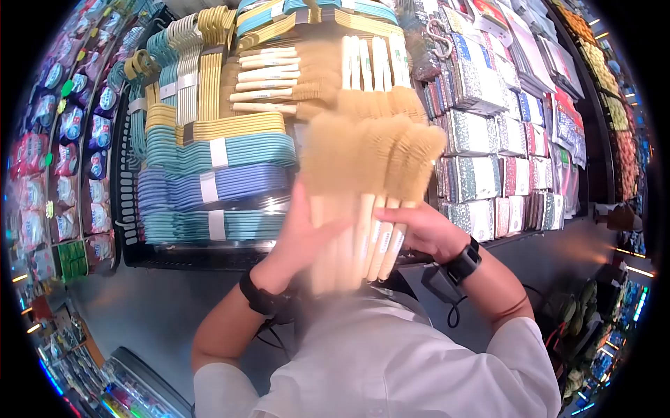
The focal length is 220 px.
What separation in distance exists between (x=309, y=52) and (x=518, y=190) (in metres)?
0.580

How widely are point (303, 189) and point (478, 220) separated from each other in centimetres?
35.4

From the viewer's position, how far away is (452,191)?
40.5cm

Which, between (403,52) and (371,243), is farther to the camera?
(403,52)

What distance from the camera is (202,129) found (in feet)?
1.203

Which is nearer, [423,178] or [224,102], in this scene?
[423,178]

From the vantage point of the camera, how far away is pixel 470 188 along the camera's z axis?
0.364 meters

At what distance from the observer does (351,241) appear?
289mm

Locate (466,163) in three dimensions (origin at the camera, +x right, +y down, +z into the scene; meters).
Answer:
(0.268, -0.095, 0.362)

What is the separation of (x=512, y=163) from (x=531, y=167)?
0.286ft

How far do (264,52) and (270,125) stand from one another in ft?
0.682

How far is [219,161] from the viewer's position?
14.22 inches

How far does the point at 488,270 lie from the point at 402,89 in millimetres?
384

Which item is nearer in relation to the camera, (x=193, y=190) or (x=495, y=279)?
(x=495, y=279)

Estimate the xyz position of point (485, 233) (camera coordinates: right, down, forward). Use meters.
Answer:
(0.327, 0.050, 0.372)

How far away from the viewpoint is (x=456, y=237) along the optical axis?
26.6 cm

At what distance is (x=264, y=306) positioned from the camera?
0.812 ft

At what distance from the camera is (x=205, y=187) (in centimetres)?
35.3

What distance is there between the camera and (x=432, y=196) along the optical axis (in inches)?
18.20

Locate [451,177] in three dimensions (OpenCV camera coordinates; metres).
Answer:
(0.252, -0.069, 0.403)

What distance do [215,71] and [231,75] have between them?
46 mm
